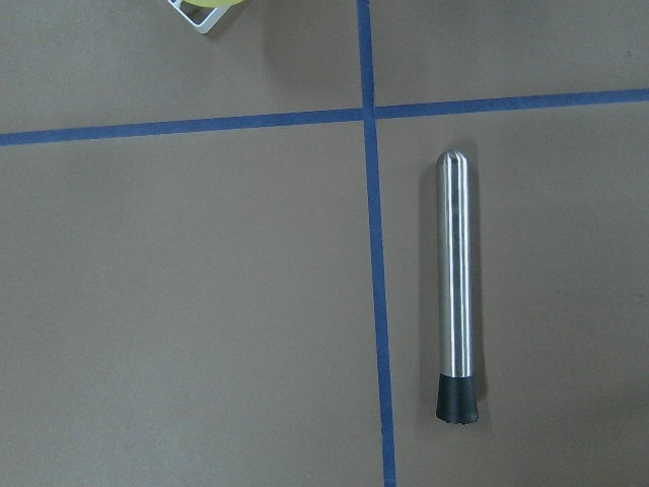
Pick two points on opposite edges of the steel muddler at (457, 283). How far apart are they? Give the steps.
Actual size ~ 21.0 cm
Endpoints: (457, 150), (457, 423)
Apparent size = 423 - 150 = 273 px
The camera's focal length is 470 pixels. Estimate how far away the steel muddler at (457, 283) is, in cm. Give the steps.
Depth = focal length * actual size / apparent size = 470 * 21.0 / 273 = 36.2 cm
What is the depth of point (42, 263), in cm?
39.3
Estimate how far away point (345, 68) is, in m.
0.376
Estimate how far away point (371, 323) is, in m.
0.386
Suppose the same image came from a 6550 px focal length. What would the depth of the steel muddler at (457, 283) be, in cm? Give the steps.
Depth = focal length * actual size / apparent size = 6550 * 21.0 / 273 = 503.8 cm
